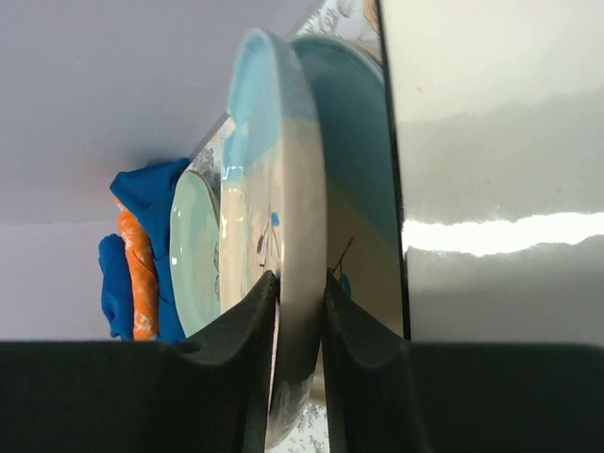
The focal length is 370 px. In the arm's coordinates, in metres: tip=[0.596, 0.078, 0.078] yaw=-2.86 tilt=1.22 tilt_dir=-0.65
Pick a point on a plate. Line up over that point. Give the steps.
Plate: at (193, 216)
Where the gripper would land: (375, 271)
Offset right in the image: about -0.292 m
Offset up in the image: about 0.031 m
Image right, in the arm's axes = (cos(yaw), sin(yaw)) = (cos(-2.86), sin(-2.86)) = (-0.961, -0.278)
Image up, in the arm's axes = (-sin(yaw), cos(yaw)) = (0.278, -0.961)
Move = offset right * image right + offset up * image up = -0.292 * (-0.961, -0.278) + 0.031 * (0.278, -0.961) = (0.289, 0.051) m
Goal = tip + move = (0.596, 0.078) + (0.289, 0.051) = (0.885, 0.129) m
Length of the move = sqrt(0.289^2 + 0.051^2) = 0.293 m
Lined up to begin with (within 0.02 m)? 0.293 >= 0.02, so no
